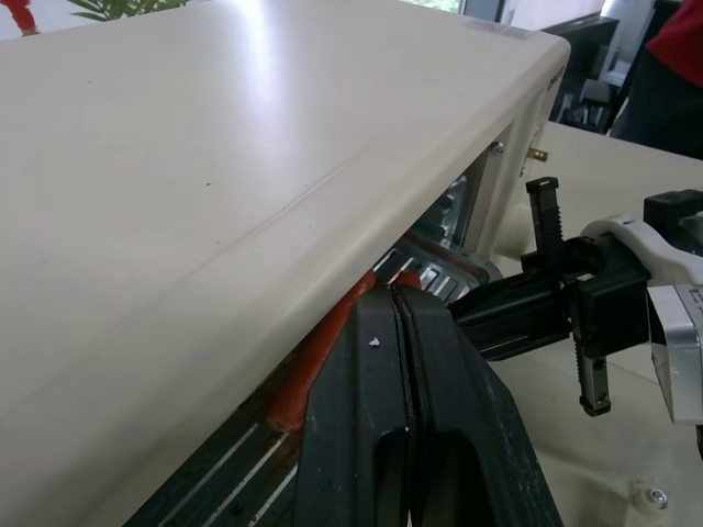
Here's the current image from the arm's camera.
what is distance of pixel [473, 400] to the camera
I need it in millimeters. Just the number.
63
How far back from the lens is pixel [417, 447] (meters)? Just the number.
0.061
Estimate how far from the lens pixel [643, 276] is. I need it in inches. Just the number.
6.6
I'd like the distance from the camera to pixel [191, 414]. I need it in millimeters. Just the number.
70
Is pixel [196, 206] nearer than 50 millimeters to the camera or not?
No
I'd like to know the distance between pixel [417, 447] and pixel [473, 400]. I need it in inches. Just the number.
0.4
